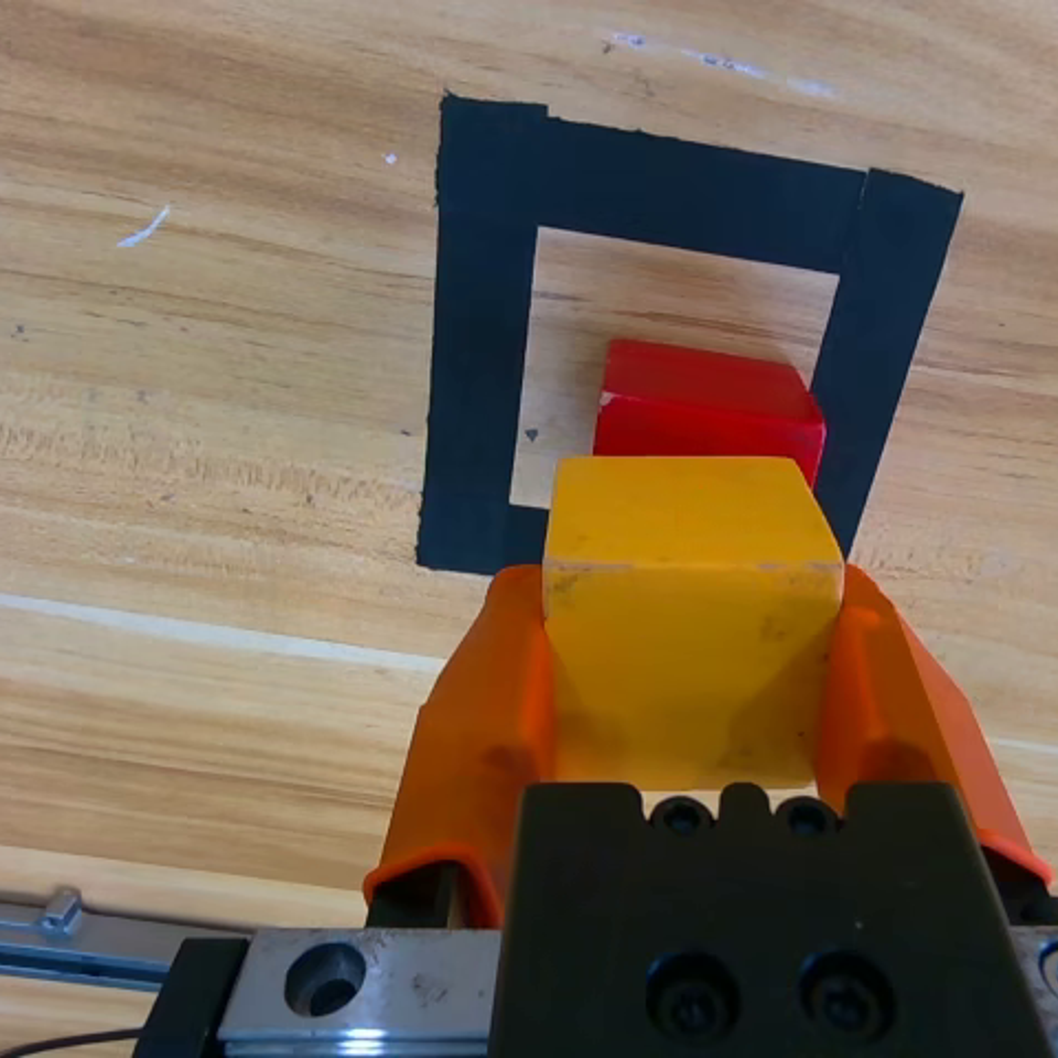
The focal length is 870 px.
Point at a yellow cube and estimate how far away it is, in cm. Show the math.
Pixel: (691, 618)
Edges: (545, 618), (836, 618)
Size in the image = 836 - 545 = 291 px
Physical size: about 4.2 cm
Distance = focal length * physical size / size in the image = 870 * 4.2 / 291 = 12.6 cm
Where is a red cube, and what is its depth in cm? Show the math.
Pixel: (708, 406)
Edges: (605, 395), (823, 427)
Size in the image = sqrt((823 - 605)^2 + (427 - 395)^2) = 220 px
Physical size: about 3.8 cm
Distance = focal length * physical size / size in the image = 870 * 3.8 / 220 = 15.0 cm
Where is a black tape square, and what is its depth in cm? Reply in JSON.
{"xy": [474, 331], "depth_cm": 18.3}
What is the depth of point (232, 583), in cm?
21.3
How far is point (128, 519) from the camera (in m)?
0.204
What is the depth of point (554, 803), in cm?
8.1
